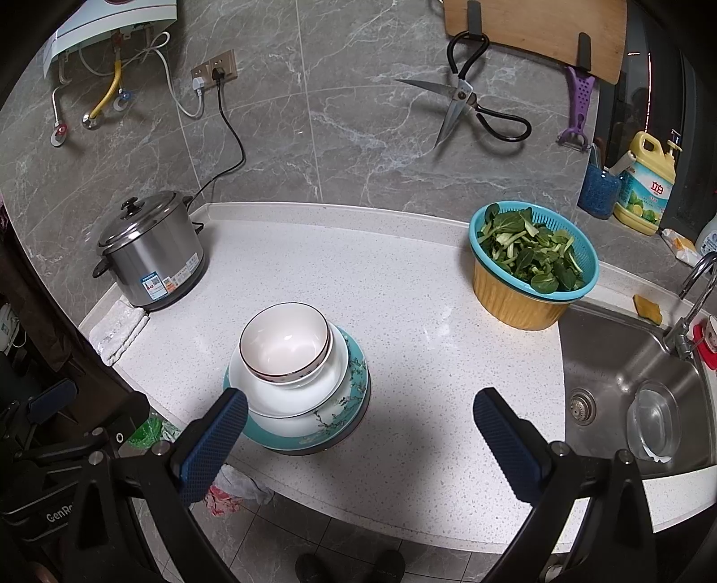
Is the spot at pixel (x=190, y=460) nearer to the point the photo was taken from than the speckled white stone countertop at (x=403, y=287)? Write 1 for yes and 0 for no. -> 1
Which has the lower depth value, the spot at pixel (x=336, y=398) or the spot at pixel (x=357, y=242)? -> the spot at pixel (x=336, y=398)
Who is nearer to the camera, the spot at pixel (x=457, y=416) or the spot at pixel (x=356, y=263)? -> the spot at pixel (x=457, y=416)
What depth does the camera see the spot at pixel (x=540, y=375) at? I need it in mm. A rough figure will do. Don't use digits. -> three hundred ninety millimetres
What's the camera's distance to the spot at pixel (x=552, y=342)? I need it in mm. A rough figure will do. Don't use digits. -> four hundred thirty-one millimetres
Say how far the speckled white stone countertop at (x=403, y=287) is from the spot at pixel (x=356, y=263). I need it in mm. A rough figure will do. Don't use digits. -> one hundred twenty-five millimetres
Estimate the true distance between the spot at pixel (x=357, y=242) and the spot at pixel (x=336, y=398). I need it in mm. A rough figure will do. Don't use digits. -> four hundred twenty-six millimetres
